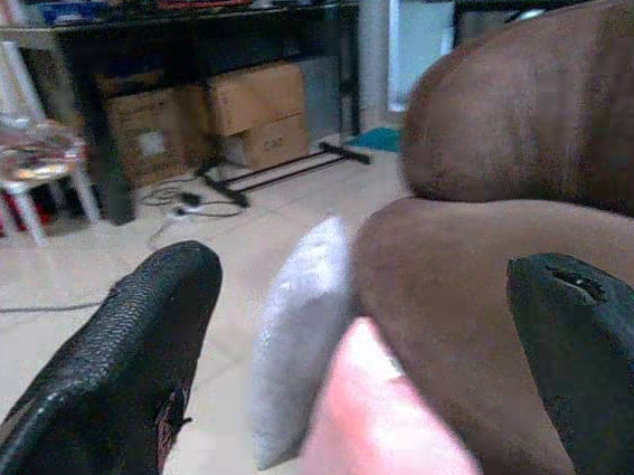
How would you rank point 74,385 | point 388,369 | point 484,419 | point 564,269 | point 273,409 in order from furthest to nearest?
point 273,409 > point 388,369 > point 484,419 > point 564,269 > point 74,385

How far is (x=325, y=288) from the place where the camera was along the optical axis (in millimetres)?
645

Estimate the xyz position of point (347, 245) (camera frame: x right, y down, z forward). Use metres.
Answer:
(0.052, 0.014, 0.793)

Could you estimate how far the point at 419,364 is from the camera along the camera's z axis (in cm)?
52.8

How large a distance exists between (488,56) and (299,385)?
65.3 centimetres

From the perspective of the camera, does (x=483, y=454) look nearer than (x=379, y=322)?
Yes

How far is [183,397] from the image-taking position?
8.1 cm

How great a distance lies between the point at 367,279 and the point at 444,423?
0.23m

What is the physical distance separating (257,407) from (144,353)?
2.494ft

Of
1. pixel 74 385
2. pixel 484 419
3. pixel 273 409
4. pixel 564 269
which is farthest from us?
pixel 273 409

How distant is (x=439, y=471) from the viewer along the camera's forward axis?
0.43m

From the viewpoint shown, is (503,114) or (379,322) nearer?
(379,322)

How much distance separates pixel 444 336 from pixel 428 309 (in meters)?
0.05

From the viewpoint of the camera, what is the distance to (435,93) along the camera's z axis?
80.2 centimetres

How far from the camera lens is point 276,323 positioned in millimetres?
681

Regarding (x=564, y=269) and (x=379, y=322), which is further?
(x=379, y=322)

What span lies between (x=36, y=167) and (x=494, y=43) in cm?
139.5

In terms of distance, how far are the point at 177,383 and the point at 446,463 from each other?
1.413 feet

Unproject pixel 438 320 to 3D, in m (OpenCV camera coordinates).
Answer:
(0.146, 0.099, 0.544)

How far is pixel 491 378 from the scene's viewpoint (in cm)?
46.4

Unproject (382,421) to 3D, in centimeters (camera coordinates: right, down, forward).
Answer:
(7.0, 19.6, 48.2)

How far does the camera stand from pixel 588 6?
797 mm

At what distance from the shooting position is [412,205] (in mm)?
830
